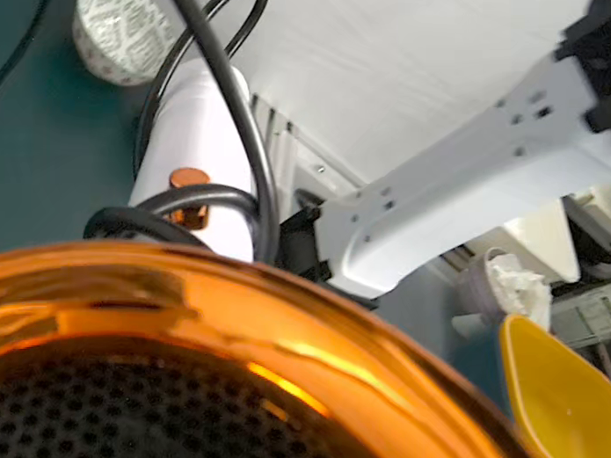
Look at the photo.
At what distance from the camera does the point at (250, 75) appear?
30 in
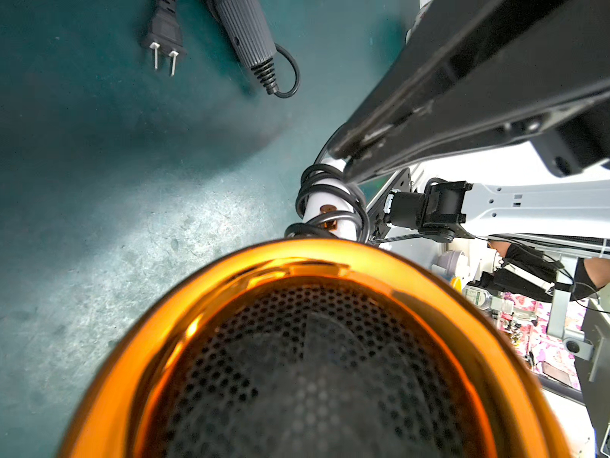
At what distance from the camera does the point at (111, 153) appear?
7 in
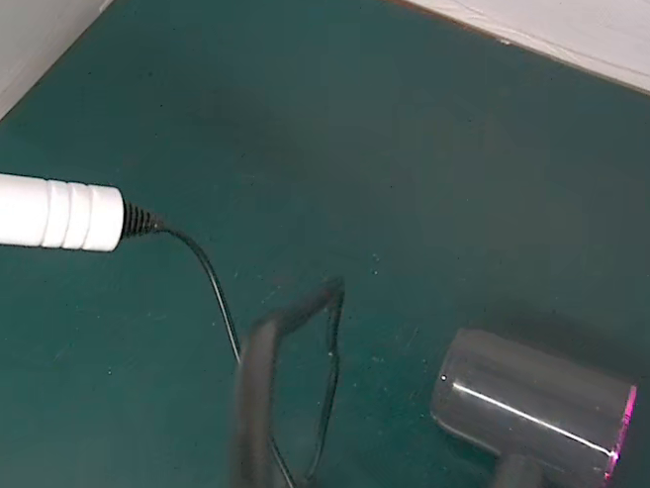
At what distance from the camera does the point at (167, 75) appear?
29 in
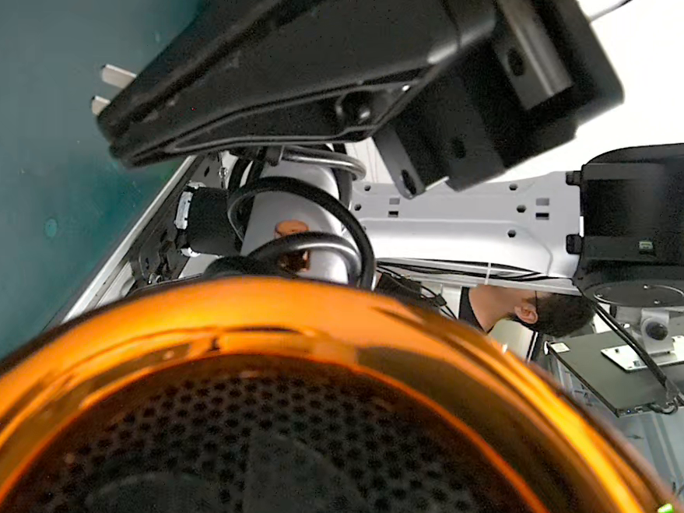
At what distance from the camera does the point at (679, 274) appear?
14 in
